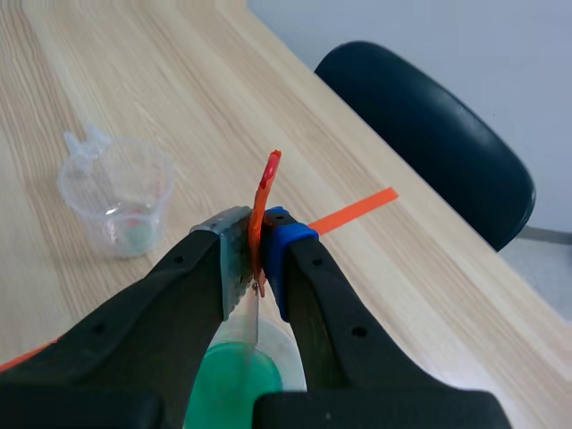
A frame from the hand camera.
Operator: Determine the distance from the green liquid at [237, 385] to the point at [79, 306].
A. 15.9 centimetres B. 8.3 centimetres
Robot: A. 15.9 centimetres
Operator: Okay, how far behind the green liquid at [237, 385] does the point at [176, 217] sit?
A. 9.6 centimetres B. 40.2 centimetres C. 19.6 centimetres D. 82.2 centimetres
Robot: A. 9.6 centimetres
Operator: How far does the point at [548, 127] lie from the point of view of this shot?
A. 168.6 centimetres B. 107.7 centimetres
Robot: B. 107.7 centimetres
